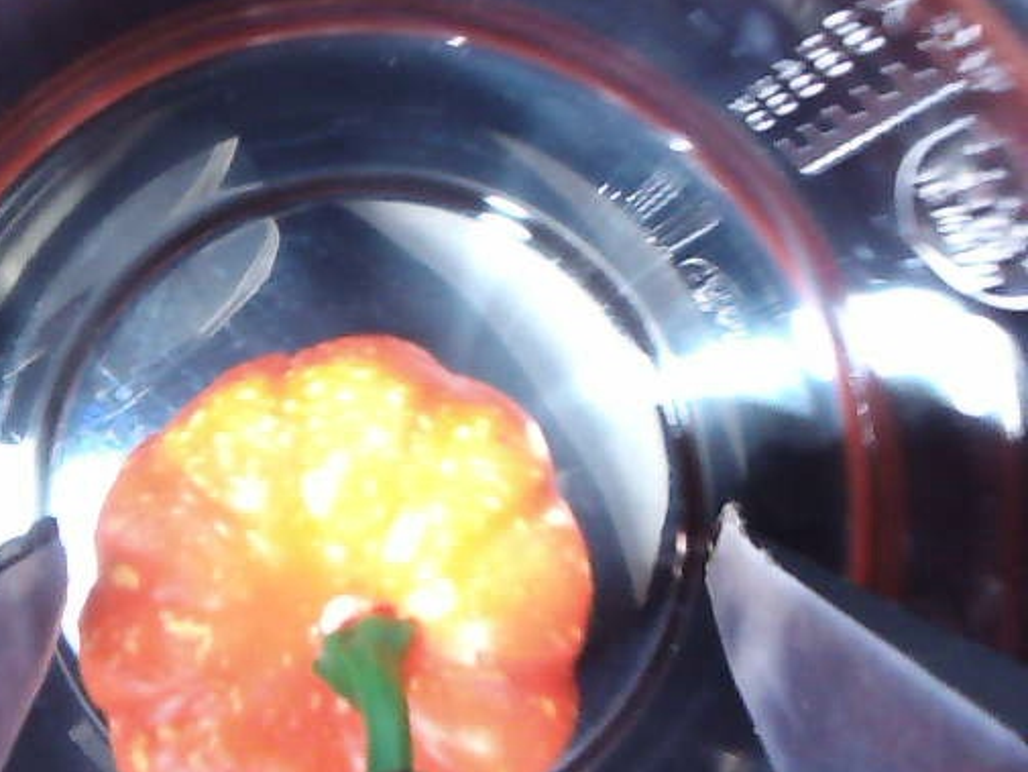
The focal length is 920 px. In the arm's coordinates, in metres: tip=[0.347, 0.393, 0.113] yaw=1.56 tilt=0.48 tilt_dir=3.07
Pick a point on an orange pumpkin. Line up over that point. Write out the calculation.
Orange pumpkin: at (338, 581)
Spot straight below the gripper: (392, 541)
Offset right in the image ≈ -0.007 m
Offset up in the image ≈ -0.003 m
Image right, in the arm's axes = (cos(yaw), sin(yaw)) = (cos(1.56), sin(1.56)) = (0.011, 1.000)
Image up, in the arm's axes = (-sin(yaw), cos(yaw)) = (-1.000, 0.011)
Move = offset right * image right + offset up * image up = -0.007 * (0.011, 1.000) + (-0.003) * (-1.000, 0.011) = (0.003, -0.007) m
Goal = tip + move = (0.347, 0.393) + (0.003, -0.007) = (0.350, 0.386) m
Length of the move = sqrt(0.003^2 + (-0.007)^2) = 0.008 m
Already lined up (within 0.02 m)? 0.008 < 0.02, so yes
